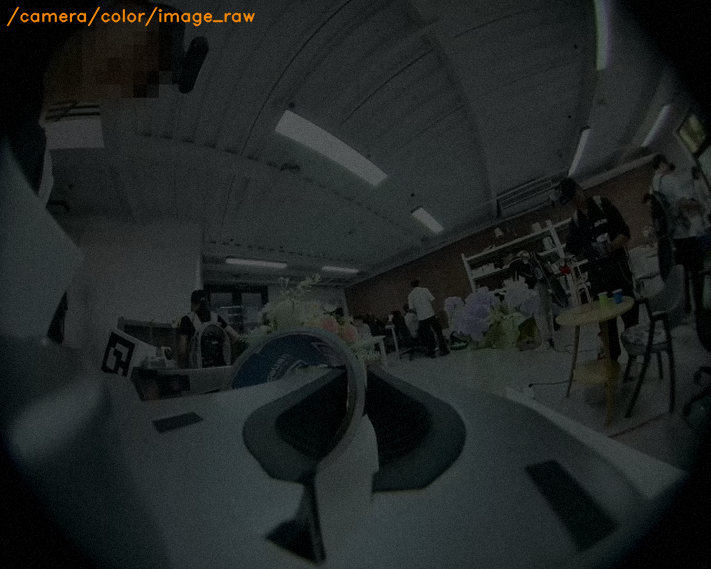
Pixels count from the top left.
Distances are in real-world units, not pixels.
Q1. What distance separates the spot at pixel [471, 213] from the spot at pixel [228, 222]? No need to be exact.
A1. 483 centimeters

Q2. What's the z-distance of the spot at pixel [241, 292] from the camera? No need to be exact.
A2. 431 centimeters

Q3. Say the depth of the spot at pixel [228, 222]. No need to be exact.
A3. 223 centimeters

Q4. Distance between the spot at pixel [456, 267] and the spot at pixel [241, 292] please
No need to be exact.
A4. 586 centimeters

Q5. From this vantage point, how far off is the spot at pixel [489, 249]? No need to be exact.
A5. 296 centimeters

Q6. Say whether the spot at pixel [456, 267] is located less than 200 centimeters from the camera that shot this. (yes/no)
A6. no

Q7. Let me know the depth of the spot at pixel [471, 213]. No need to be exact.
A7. 325 centimeters

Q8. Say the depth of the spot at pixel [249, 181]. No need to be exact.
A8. 167 centimeters

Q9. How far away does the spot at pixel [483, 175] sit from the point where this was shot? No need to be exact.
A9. 214 centimeters

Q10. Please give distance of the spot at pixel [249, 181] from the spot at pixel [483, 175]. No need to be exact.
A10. 354 centimeters

